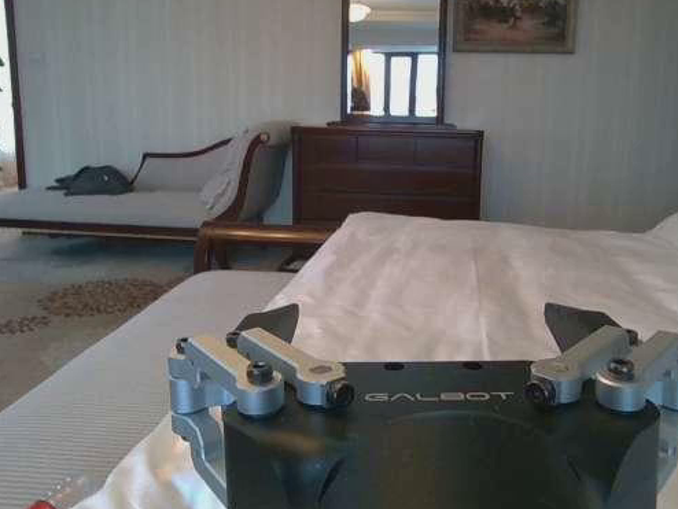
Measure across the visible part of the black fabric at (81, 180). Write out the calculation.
Physical size ≈ 50.7 cm
Edges: (55, 181), (126, 179)
Size in pixels = √((126 - 55)² + (181 - 179)²) = 71 px
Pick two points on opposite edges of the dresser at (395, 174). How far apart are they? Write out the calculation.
Physical size ≈ 113.1 cm
Edges: (294, 174), (481, 174)
Size in pixels = 481 - 294 = 187 px
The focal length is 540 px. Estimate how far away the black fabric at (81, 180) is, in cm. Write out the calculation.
Depth = focal length × physical size / size in pixels = 540 × 50.7 / 71 = 385.6 cm
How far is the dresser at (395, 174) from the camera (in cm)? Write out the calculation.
Depth = focal length × physical size / size in pixels = 540 × 113.1 / 187 = 326.6 cm
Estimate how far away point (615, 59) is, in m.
3.54
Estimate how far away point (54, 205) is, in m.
3.22
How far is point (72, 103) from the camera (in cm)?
380.5
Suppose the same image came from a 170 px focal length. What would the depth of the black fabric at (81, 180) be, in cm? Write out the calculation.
Depth = focal length × physical size / size in pixels = 170 × 50.7 / 71 = 121.4 cm
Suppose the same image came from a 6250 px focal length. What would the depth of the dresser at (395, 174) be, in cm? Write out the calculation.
Depth = focal length × physical size / size in pixels = 6250 × 113.1 / 187 = 3780.1 cm
